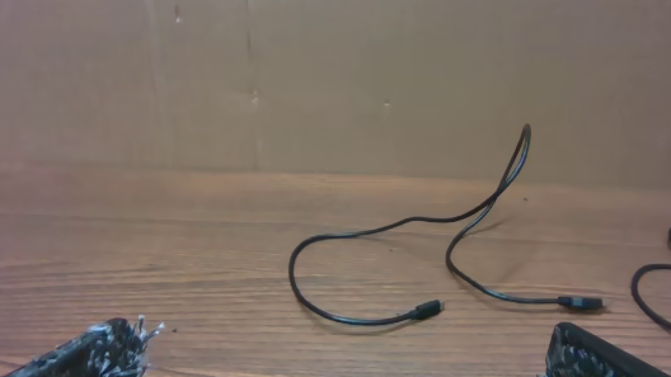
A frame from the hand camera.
i need the depth for the brown wall @ [352, 53]

It's about 56.7cm away.

Work out how far the spot at [435, 81] is from the camera's viewpoint.

It's 57.0cm away.

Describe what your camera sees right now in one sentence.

A thin black cable with a connector on each end lies loosely curved on a wooden surface in front of a plain brownish wall, with part of another black cord at the right edge and dark gripper tips in the bottom corners.

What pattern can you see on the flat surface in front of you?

It has streaky wood grain running across it.

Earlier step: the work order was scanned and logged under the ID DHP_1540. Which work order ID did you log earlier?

DHP_1540

How far apart, point to point, are the brown wall @ [352, 53] and the spot at [435, 81]?

It comes to 12.1cm.

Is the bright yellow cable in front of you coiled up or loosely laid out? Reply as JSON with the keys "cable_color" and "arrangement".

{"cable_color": "black, not yellow", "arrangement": "loosely laid out"}

